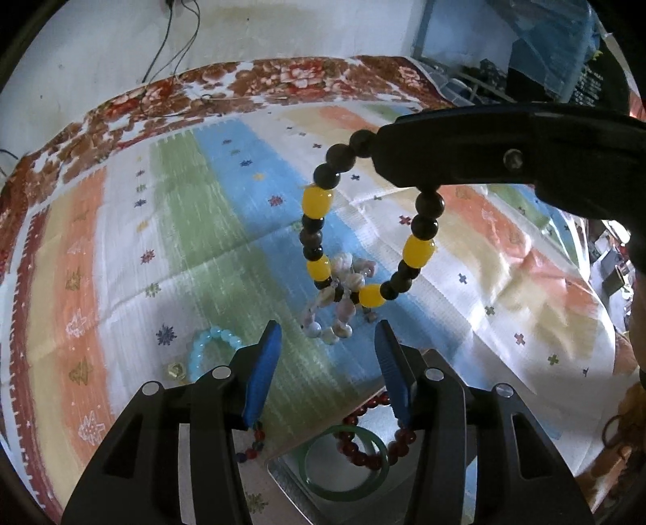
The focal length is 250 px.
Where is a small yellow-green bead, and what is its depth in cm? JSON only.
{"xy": [317, 201], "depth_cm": 9.5}
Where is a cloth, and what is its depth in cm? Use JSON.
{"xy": [149, 228], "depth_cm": 27.9}
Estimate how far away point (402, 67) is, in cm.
87.2
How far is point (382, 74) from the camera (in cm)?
86.4
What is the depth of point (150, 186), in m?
0.331
